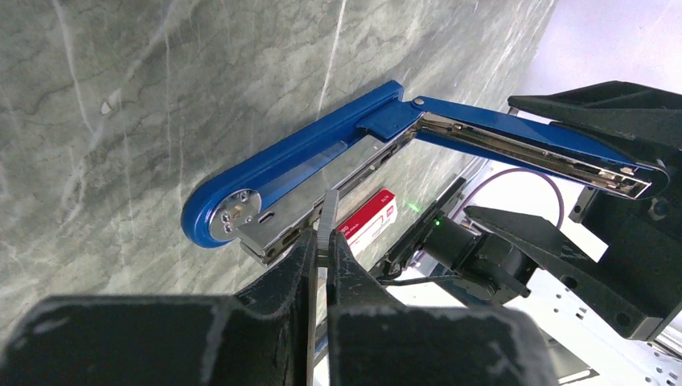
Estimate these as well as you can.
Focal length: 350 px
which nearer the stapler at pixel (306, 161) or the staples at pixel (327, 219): the staples
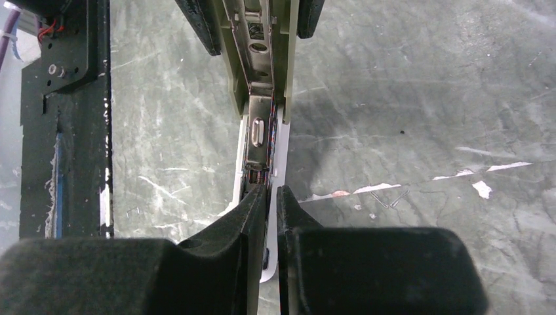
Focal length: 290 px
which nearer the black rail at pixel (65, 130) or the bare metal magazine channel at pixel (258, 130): the bare metal magazine channel
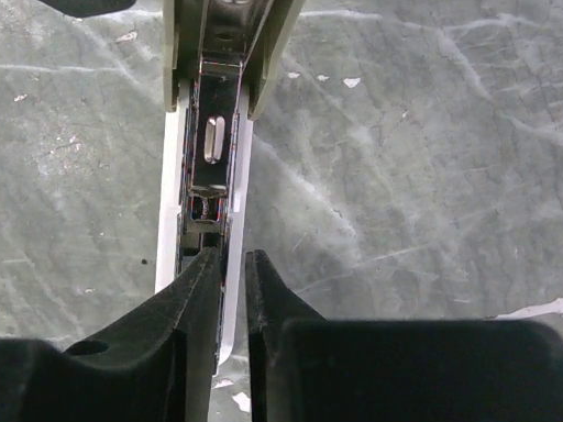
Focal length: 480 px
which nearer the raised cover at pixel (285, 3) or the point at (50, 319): the raised cover at pixel (285, 3)
